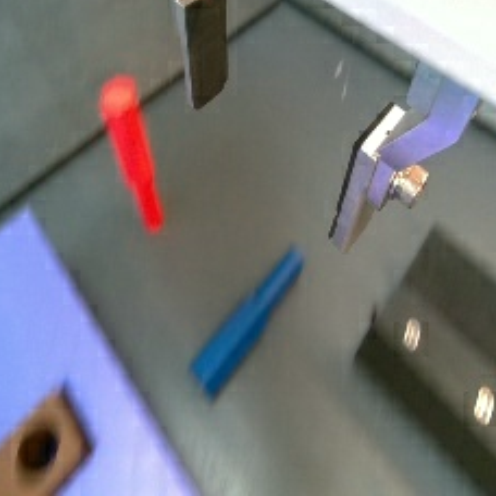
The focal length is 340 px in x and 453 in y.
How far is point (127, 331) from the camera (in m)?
0.248
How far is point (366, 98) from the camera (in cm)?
35.9
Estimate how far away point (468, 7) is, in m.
0.060
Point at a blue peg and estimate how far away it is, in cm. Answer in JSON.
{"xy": [246, 325], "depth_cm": 22.7}
